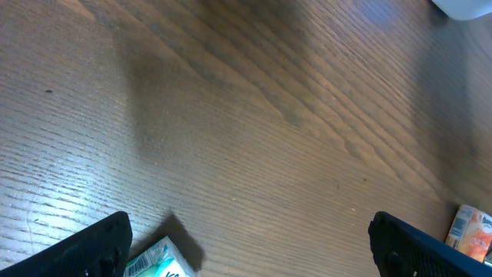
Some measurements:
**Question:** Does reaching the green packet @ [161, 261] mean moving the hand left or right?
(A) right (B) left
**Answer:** B

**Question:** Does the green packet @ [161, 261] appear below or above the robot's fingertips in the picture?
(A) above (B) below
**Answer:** B

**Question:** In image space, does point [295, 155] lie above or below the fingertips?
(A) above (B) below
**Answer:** A

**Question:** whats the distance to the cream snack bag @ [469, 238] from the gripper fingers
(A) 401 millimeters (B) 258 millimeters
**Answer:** A

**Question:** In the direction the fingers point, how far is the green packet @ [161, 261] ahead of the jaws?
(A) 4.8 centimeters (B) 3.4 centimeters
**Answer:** A

